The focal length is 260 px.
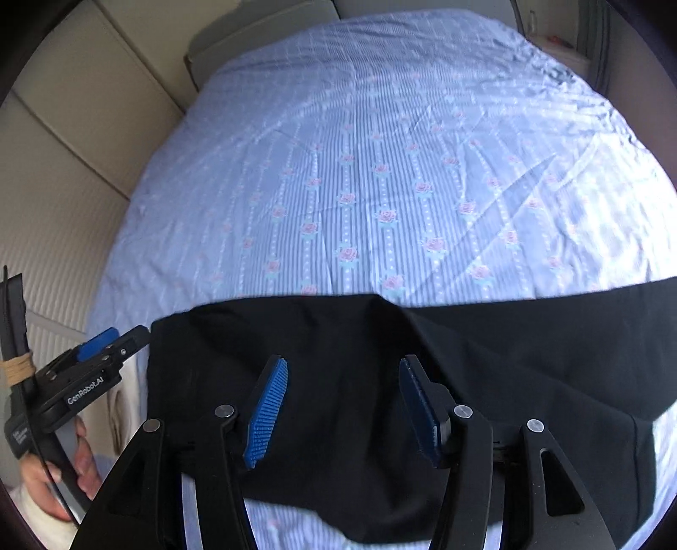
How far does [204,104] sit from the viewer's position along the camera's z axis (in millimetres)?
764

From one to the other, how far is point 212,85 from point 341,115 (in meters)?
0.92

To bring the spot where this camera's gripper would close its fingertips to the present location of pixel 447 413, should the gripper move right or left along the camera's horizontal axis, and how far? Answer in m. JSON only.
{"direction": "right", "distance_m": 0.033}

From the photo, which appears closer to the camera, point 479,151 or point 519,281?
point 519,281

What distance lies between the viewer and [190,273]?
393 mm

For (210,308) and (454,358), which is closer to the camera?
(454,358)

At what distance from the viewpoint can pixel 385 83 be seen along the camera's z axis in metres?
0.43

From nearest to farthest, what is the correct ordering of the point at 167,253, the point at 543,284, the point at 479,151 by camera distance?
the point at 543,284 < the point at 479,151 < the point at 167,253

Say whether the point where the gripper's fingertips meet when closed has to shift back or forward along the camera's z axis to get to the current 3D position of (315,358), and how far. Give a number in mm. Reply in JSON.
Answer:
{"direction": "forward", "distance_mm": 140}

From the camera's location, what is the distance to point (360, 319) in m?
0.27

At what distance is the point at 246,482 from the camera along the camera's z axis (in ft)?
0.76

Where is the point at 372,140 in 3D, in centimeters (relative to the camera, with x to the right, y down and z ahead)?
(5.1, -24.6, 37.0)

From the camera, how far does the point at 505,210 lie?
0.27 m

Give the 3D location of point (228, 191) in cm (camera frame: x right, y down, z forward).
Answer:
(-21.5, -19.3, 43.8)

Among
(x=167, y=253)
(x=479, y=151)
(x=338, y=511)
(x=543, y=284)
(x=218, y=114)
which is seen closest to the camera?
(x=338, y=511)

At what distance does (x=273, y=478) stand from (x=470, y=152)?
0.50 meters

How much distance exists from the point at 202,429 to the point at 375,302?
0.22 m

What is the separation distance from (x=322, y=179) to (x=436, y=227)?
7.37 inches

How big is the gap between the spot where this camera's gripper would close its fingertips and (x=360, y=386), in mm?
132

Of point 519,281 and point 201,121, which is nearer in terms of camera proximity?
point 519,281

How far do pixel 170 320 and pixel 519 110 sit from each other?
0.72 metres

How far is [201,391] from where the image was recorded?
0.957 feet

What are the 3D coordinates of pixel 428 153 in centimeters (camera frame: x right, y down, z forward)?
(12.9, -20.5, 33.1)

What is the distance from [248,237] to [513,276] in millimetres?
363

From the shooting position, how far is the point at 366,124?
0.39 metres

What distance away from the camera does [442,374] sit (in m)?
0.21

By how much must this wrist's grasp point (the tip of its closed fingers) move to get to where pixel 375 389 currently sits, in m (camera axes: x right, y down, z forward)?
(0.032, 0.058, 0.113)
